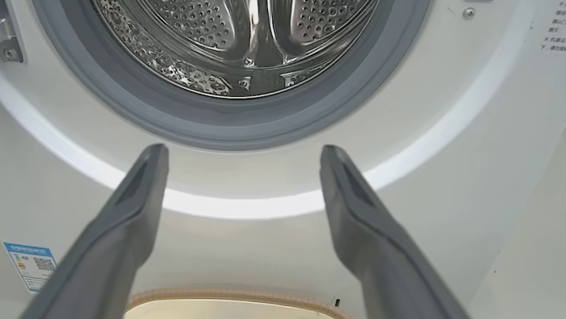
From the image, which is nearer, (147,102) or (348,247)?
(348,247)

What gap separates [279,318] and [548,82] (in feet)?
1.138

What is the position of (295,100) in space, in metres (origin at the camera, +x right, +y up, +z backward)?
(0.012, 0.055, -0.371)

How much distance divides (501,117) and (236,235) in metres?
0.278

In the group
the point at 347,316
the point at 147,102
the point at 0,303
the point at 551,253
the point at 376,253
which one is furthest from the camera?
the point at 551,253

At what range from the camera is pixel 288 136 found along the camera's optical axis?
38.3 cm

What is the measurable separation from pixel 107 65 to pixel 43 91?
0.238 feet

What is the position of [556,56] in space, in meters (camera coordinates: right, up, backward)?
(0.203, 0.077, -0.304)

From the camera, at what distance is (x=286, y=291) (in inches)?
19.97

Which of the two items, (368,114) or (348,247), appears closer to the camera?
(348,247)

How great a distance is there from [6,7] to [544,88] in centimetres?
43.9

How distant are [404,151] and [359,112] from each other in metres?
0.056

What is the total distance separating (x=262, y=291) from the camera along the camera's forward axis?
20.06 inches

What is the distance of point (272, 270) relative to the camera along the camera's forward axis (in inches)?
18.99

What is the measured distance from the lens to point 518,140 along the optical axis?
0.353 metres

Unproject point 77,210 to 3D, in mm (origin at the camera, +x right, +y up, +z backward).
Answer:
(-229, -58, -437)

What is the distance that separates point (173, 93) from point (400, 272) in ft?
1.132

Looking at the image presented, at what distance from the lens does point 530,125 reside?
34.3cm

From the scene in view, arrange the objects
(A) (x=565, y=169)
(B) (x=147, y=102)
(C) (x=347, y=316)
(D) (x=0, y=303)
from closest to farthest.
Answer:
(B) (x=147, y=102)
(C) (x=347, y=316)
(D) (x=0, y=303)
(A) (x=565, y=169)

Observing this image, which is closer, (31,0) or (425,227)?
(31,0)

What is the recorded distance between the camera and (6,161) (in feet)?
1.301

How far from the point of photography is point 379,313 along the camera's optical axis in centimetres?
7.6

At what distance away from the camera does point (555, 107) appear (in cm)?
33.2
